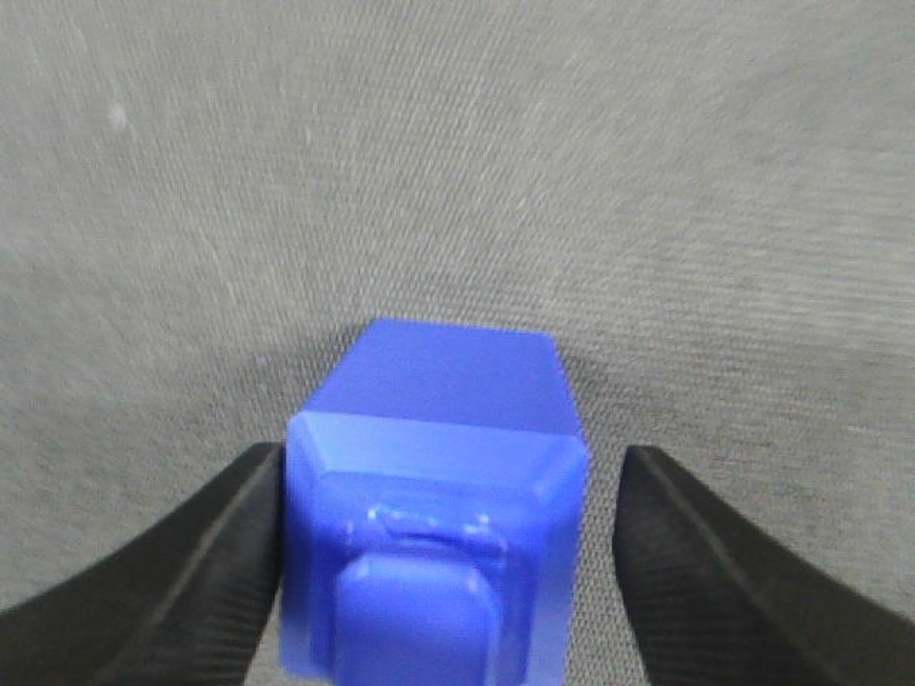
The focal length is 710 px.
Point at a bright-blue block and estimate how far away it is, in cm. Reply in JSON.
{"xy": [436, 453], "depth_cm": 10.9}
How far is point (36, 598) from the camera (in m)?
0.085
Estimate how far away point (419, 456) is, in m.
0.109
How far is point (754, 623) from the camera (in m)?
0.072
